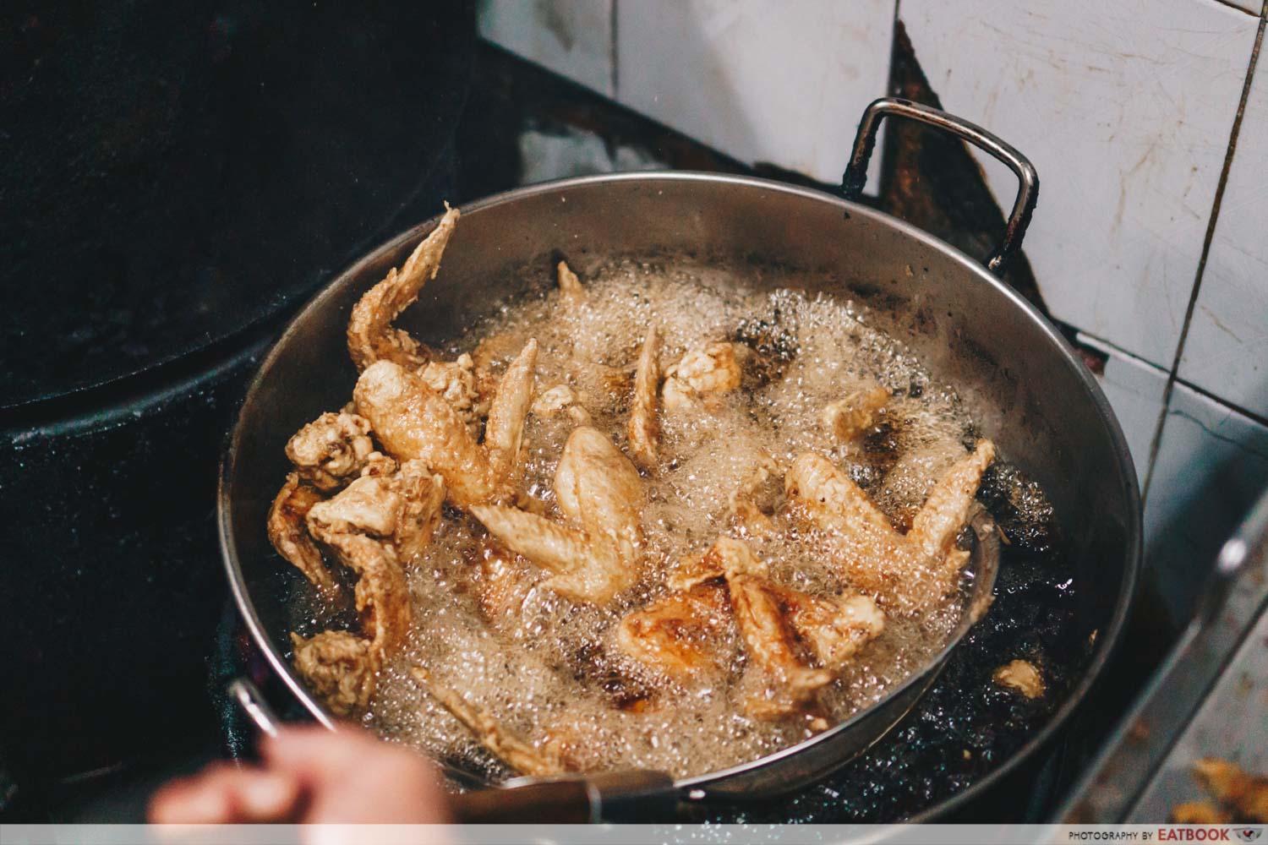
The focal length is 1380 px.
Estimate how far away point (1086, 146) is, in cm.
76.4
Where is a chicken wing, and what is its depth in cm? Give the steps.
Location: (761, 624)
Edge pixels: (626, 616), (872, 639)
Size in the image = √((872 − 626)² + (639 − 616)²) = 247 px
Actual size ≈ 11.0 cm
Depth = focal length × actual size / size in the image = 1380 × 11.0 / 247 = 61.5 cm
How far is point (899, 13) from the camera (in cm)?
82.1
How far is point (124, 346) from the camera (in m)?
0.708
